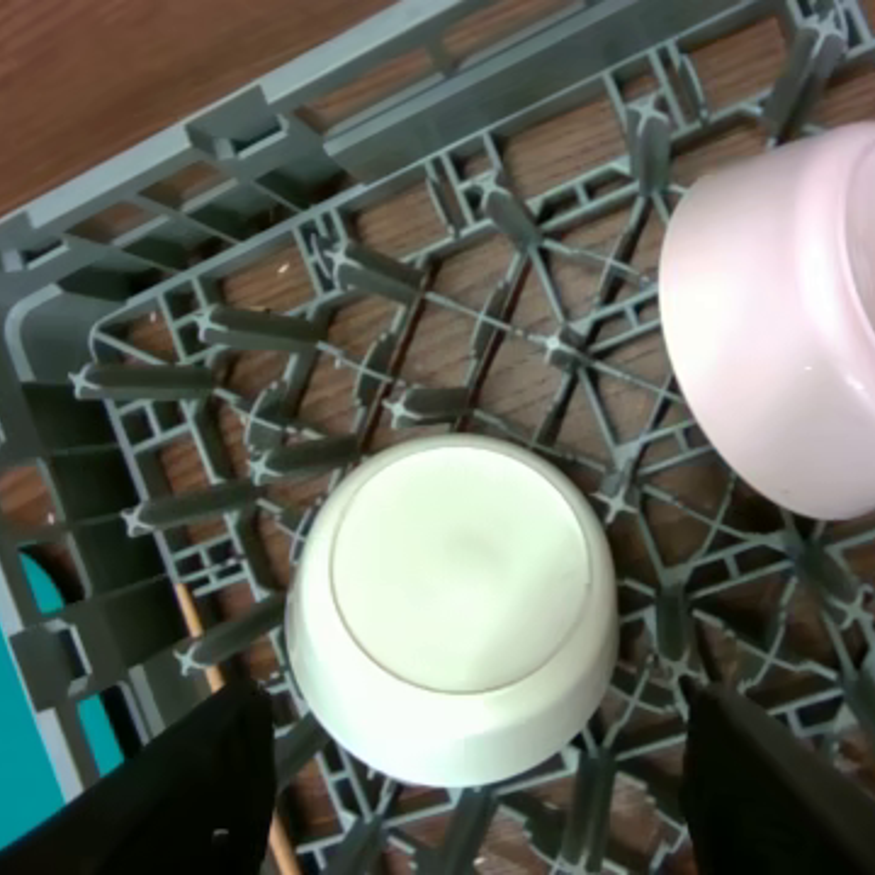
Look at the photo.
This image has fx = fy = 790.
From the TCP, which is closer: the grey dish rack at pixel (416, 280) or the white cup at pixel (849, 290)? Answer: the white cup
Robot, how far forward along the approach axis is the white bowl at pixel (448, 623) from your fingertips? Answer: 4.7 in
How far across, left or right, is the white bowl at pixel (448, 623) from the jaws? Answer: left by 0.4 in
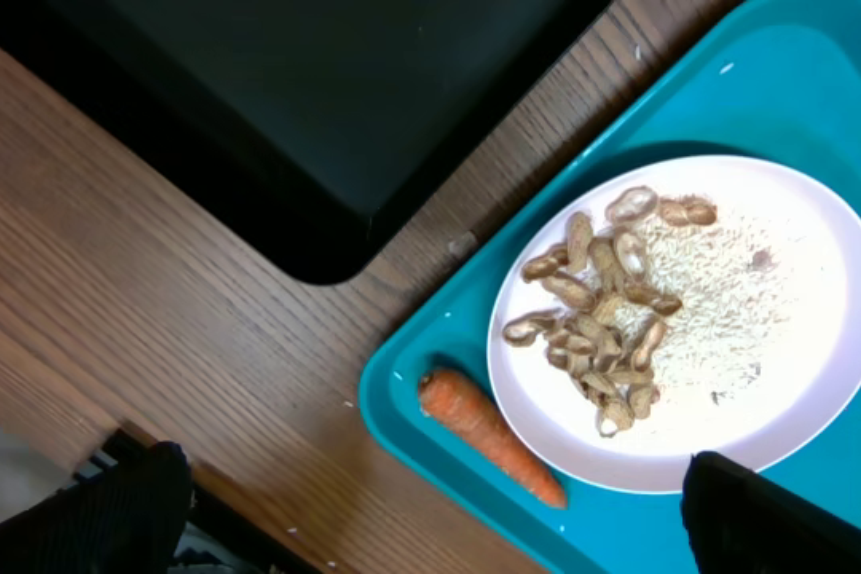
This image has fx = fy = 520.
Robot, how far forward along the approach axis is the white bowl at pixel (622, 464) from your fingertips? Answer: 5.9 in
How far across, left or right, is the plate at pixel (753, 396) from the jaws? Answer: right by 6.6 in
